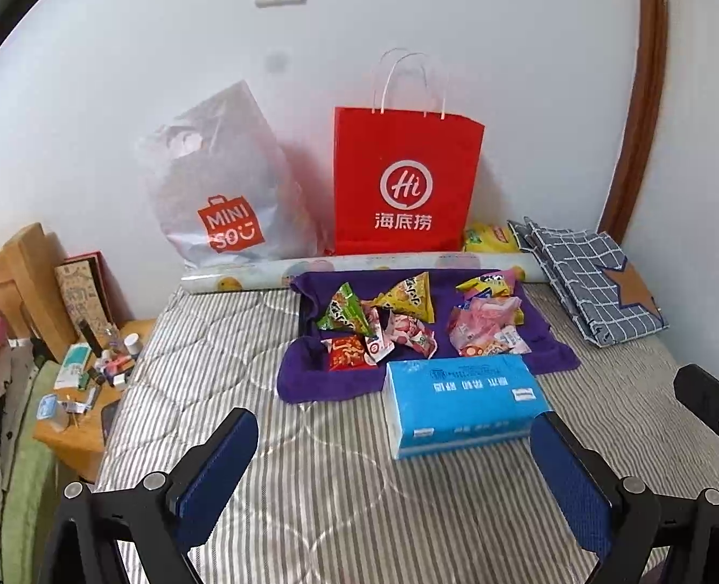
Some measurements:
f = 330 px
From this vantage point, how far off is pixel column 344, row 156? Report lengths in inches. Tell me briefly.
Approximately 18.7 inches.
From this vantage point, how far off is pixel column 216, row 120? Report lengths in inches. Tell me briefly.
Approximately 14.0 inches.
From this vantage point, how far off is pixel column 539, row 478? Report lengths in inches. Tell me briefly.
Approximately 10.2 inches.
